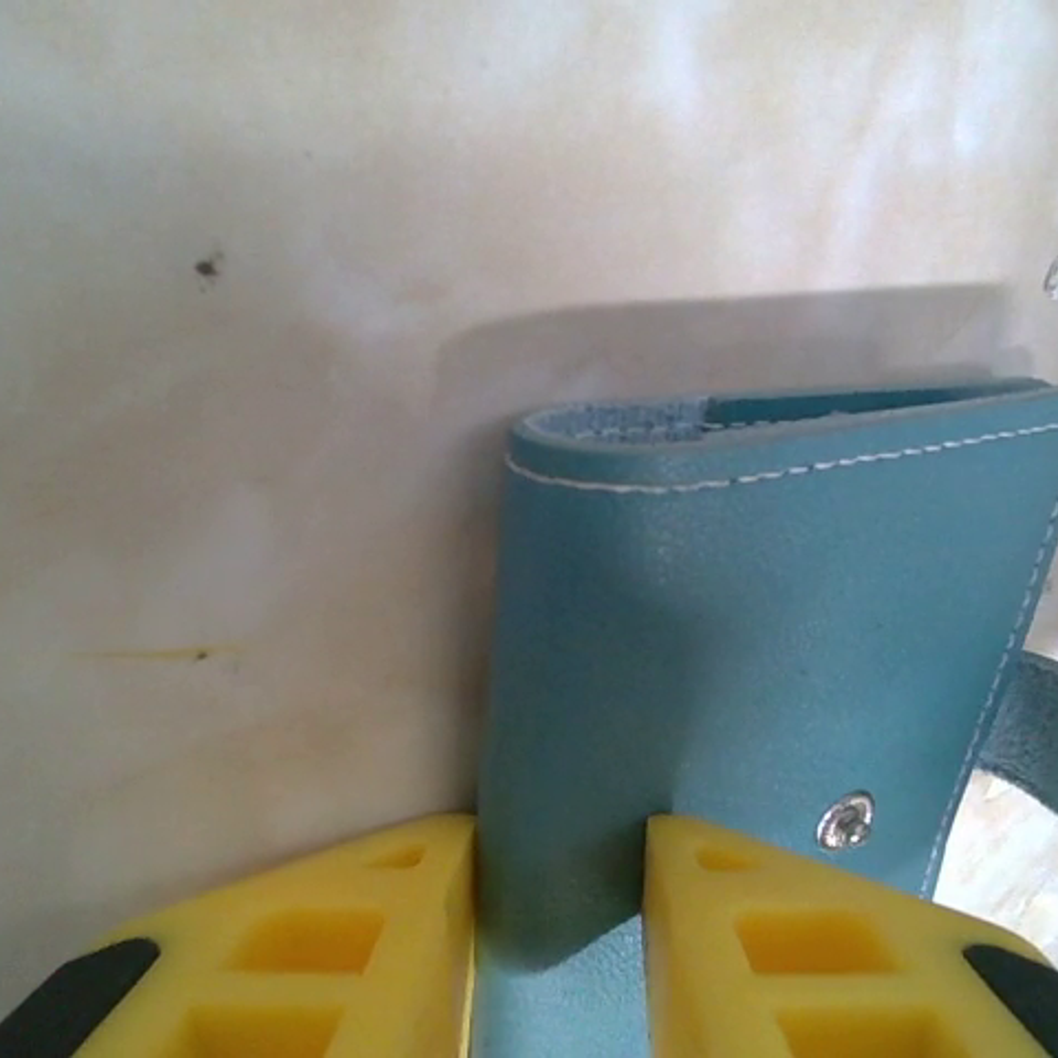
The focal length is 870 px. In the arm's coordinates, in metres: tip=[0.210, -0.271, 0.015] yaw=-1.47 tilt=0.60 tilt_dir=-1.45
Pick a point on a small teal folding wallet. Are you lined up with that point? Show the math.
Small teal folding wallet: pixel (770, 594)
Going straight down, the gripper lands at: (559, 852)
Gap right in the picture ~ 0.018 m
Gap up in the picture ~ 0.030 m
Picture right, in the arm's axes = (cos(yaw), sin(yaw)) = (cos(-1.47), sin(-1.47)) = (0.101, -0.995)
Picture up, in the arm's axes = (-sin(yaw), cos(yaw)) = (0.995, 0.101)
Move = gap right * picture right + gap up * picture up = 0.018 * (0.101, -0.995) + 0.030 * (0.995, 0.101) = (0.032, -0.015) m
New position = tip + move = (0.210, -0.271) + (0.032, -0.015) = (0.242, -0.286) m
Length of the move = sqrt(0.032**2 + (-0.015)**2) = 0.035 m
Lined up (within 0.02 m)? 0.035 >= 0.02, so no
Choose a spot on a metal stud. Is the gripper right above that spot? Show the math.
Metal stud: pixel (843, 827)
Going straight down, the gripper lands at: (559, 852)
Gap right in the picture ~ 0.039 m
Gap up in the picture ~ -0.011 m (as if seen from straight overhead; perspective puts the point's pixel above the landing spot)
Picture right, in the arm's axes = (cos(yaw), sin(yaw)) = (cos(-1.47), sin(-1.47)) = (0.101, -0.995)
Picture up, in the arm's axes = (-sin(yaw), cos(yaw)) = (0.995, 0.101)
Move = gap right * picture right + gap up * picture up = 0.039 * (0.101, -0.995) + (-0.011) * (0.995, 0.101) = (-0.007, -0.040) m
New position = tip + move = (0.210, -0.271) + (-0.007, -0.040) = (0.203, -0.311) m
Length of the move = sqrt((-0.007)**2 + (-0.040)**2) = 0.041 m
Lined up (within 0.02 m)? 0.041 >= 0.02, so no
